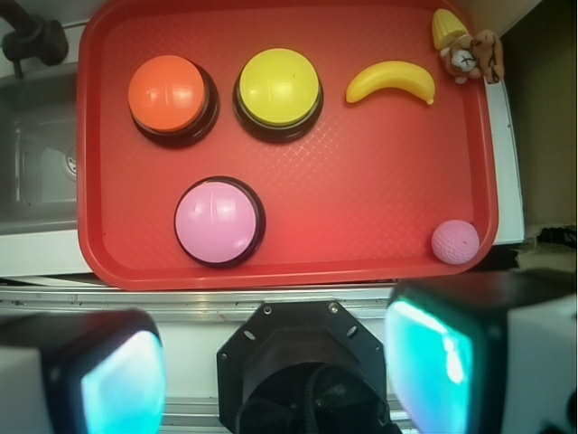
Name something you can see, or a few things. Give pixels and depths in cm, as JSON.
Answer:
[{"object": "orange button", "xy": [170, 99], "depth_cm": 26.4}, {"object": "red tray", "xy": [379, 208], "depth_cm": 29.6}, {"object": "plush tiger", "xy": [477, 53], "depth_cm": 26.1}, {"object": "corn toy", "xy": [444, 27], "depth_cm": 27.9}, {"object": "yellow button", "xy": [278, 93], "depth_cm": 26.2}, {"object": "pink ball", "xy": [453, 240], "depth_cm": 26.6}]

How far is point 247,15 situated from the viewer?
301mm

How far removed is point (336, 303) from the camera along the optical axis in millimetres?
273

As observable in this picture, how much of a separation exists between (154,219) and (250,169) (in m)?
0.11

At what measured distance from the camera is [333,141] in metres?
0.30

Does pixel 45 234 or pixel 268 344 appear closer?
pixel 268 344

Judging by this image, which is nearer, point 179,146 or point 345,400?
point 345,400

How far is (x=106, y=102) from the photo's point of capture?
0.30m

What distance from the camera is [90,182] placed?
0.29 metres

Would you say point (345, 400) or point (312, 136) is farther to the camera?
point (312, 136)

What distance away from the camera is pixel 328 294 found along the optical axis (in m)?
0.28

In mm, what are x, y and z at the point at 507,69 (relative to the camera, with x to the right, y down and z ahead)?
(272, -178, 319)

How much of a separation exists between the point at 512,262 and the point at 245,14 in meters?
0.39

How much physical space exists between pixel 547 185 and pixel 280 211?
27.7 cm

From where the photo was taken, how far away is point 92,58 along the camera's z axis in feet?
0.96

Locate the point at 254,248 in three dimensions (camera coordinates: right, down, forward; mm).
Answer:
(-19, 25, 279)

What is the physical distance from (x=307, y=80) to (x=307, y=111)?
0.089 ft

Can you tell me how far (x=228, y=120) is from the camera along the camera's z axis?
0.30 m
